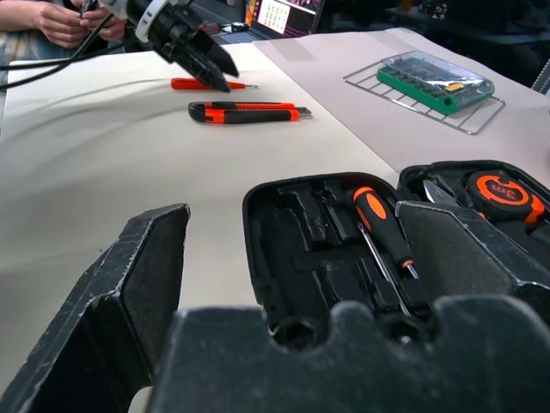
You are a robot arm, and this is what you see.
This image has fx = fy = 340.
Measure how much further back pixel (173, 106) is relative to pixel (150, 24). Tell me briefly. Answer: The front-to-back separation from pixel (150, 24) back to pixel (173, 106) is 6.9 cm.
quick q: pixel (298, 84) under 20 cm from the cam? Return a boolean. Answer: false
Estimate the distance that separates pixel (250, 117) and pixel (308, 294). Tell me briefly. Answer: Taking depth into account, pixel (250, 117) and pixel (308, 294) are 24.7 cm apart.
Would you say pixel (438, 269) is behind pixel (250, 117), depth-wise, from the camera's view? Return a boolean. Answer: false
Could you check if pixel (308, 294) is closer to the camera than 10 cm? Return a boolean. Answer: false
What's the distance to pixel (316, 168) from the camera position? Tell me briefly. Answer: Pixel (316, 168) has a depth from the camera of 35.9 cm.
